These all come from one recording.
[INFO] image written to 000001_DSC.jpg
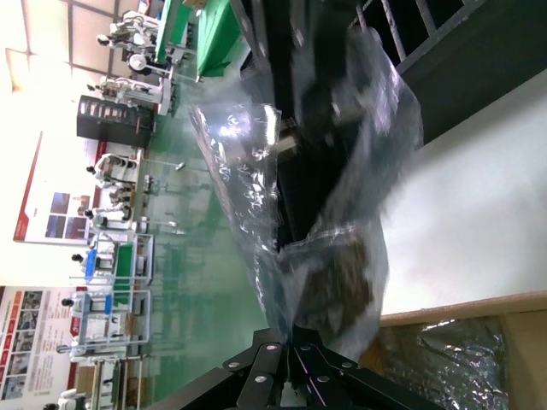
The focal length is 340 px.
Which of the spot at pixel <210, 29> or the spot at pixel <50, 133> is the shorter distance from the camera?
The spot at pixel <210, 29>.

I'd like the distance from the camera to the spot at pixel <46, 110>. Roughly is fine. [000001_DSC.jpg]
23 ft.

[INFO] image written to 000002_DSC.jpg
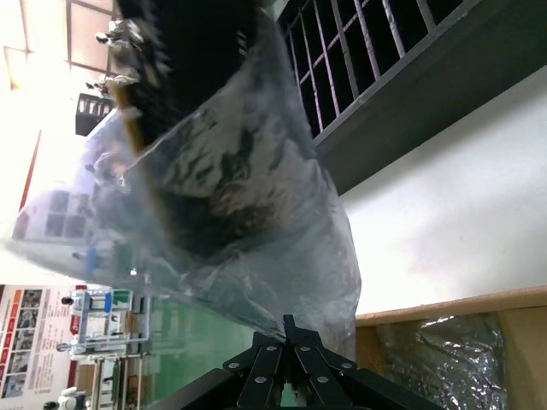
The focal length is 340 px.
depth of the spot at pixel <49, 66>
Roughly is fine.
22 ft.

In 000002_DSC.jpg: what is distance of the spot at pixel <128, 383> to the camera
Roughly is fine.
18 ft.

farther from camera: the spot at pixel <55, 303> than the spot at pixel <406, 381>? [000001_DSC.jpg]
Yes.

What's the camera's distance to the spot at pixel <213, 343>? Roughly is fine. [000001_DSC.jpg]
11 ft.

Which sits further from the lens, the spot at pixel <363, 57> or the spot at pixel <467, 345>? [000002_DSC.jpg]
The spot at pixel <363, 57>.

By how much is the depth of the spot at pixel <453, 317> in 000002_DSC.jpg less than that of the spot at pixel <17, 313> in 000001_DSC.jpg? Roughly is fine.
18 ft.

